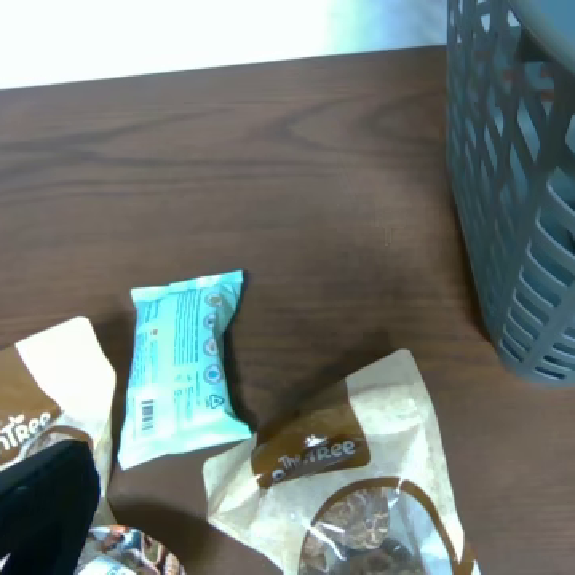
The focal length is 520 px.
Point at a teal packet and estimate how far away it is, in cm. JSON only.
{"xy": [182, 420], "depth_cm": 32.6}
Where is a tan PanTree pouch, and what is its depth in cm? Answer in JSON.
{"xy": [331, 495], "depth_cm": 28.4}
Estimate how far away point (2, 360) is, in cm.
32.0
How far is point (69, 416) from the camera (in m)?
0.321
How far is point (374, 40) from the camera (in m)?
0.525
